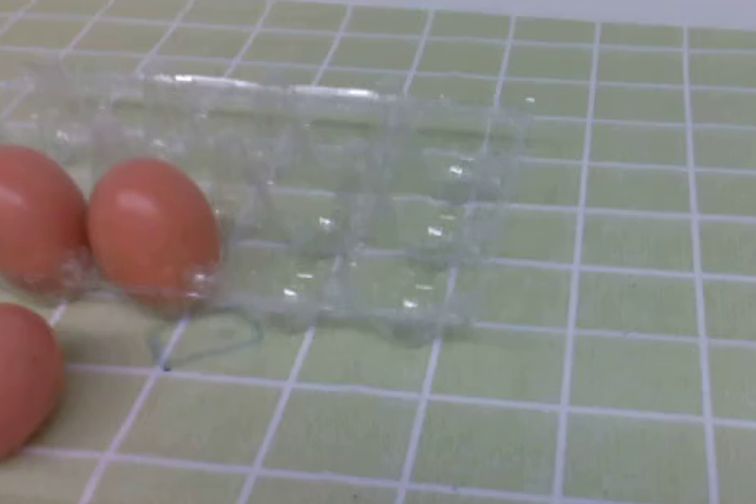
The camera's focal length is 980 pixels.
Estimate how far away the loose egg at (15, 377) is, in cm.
30.3
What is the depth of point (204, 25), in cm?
57.4
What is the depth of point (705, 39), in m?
0.560
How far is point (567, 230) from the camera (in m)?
0.416
